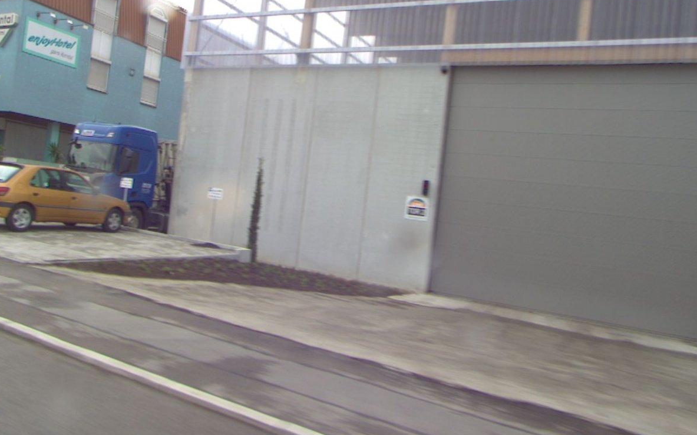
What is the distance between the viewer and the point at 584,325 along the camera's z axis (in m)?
14.5

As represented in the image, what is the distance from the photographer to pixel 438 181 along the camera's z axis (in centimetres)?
1603

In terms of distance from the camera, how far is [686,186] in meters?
14.1

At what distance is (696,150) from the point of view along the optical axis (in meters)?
14.1

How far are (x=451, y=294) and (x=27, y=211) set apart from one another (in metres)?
10.7

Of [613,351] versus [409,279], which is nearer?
[613,351]

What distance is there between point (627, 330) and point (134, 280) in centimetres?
1134

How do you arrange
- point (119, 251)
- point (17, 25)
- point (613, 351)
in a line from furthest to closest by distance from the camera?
point (17, 25)
point (613, 351)
point (119, 251)

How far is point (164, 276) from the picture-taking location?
10015 mm

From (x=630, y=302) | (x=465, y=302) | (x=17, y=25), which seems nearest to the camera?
(x=630, y=302)

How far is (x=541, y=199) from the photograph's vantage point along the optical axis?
15.3 m

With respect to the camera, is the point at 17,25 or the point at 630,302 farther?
the point at 17,25

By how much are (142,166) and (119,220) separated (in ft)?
18.0

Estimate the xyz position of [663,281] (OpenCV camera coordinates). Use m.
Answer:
(7.06, 1.36, 14.24)

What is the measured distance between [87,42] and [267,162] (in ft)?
48.3

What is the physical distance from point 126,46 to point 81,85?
360 centimetres

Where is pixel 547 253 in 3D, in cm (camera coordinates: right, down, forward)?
(486, 85, 1519)

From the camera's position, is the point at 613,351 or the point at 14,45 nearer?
the point at 613,351

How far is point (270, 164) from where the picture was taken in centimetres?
1801

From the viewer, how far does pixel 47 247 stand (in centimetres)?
995

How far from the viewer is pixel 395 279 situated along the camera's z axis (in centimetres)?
1635

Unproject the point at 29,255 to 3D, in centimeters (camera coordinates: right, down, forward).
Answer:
(-516, 60, 889)

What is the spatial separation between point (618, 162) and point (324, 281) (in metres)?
7.75
